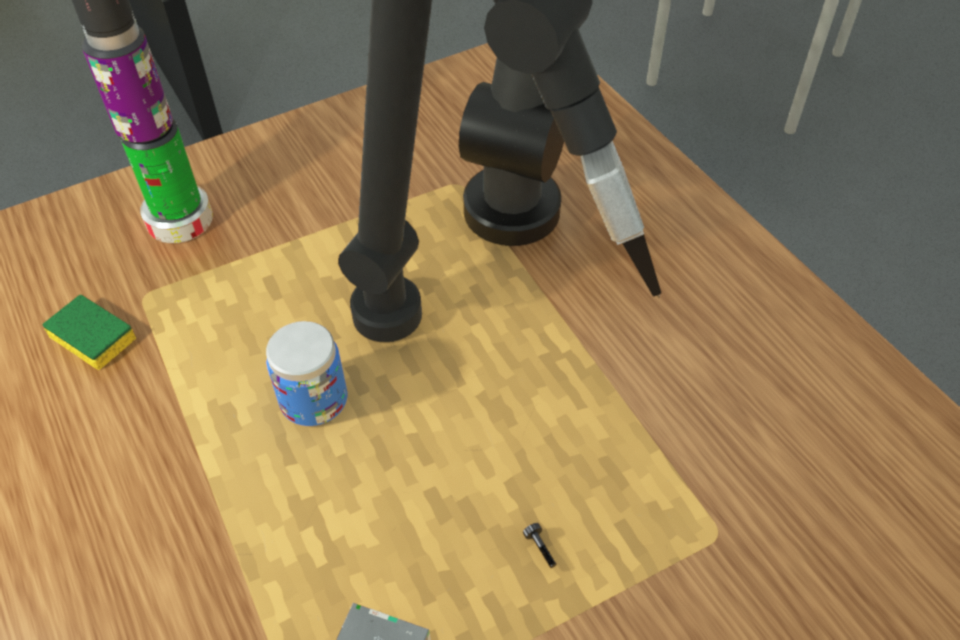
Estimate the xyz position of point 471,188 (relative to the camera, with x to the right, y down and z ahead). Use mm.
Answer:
(-11, -170, 1182)

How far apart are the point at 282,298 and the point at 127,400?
21.3 cm

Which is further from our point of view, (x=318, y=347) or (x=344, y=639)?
(x=318, y=347)

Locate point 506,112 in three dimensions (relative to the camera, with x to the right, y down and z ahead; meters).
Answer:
(0.031, -0.239, 1.053)

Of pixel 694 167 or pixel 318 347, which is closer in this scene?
pixel 318 347

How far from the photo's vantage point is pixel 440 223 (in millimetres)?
1191

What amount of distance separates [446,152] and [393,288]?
1.082ft

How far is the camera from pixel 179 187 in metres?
1.113

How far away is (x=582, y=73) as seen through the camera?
72.8cm

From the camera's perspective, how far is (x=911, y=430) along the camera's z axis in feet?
3.244

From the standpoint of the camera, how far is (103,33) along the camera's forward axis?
0.947 metres

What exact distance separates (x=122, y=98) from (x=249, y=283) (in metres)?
0.258

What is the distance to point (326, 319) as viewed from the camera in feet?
3.578

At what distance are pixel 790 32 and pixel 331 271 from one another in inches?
75.78

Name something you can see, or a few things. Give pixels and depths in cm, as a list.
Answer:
- jar (306, 373): 92.2 cm
- bolt (534, 535): 89.9 cm

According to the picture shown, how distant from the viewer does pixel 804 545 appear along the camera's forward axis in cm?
90.6

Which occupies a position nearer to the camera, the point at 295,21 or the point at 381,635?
the point at 381,635

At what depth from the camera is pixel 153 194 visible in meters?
1.110
